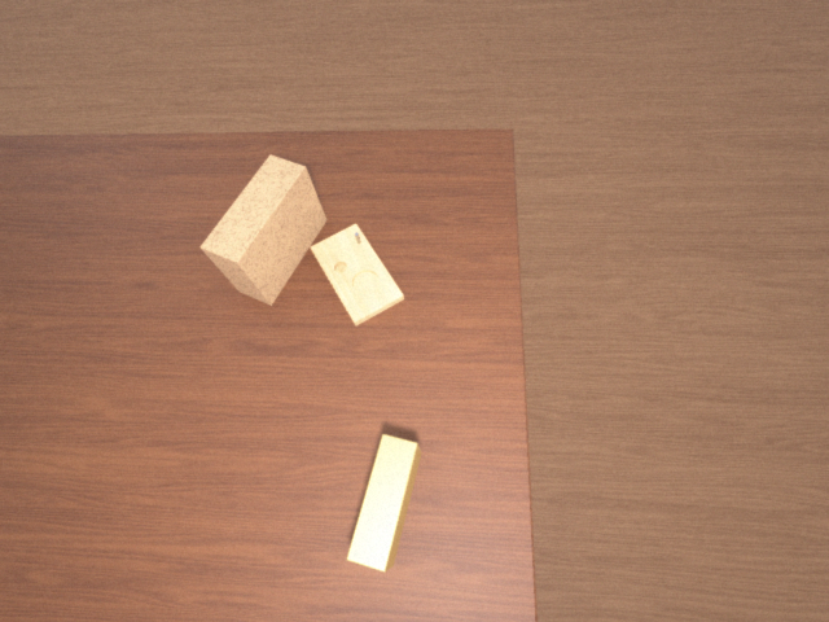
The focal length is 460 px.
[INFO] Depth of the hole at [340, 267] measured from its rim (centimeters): 0.7
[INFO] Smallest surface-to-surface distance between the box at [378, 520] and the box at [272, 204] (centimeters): 18.4
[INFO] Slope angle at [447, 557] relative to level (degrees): 0
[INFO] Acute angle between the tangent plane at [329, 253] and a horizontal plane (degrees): 0
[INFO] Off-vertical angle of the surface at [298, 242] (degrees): 0
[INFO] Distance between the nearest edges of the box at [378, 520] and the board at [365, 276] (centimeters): 11.8
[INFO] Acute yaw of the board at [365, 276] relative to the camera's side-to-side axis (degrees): 60
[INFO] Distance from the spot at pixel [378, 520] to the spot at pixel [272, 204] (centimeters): 27.6
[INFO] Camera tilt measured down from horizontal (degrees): 65
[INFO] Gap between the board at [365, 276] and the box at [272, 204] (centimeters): 0.5
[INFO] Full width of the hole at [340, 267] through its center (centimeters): 1.3
